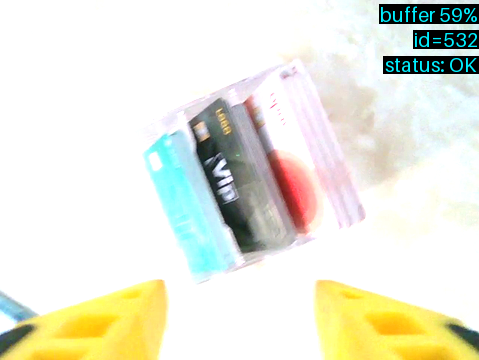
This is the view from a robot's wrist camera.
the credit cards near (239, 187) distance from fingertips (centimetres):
8.9
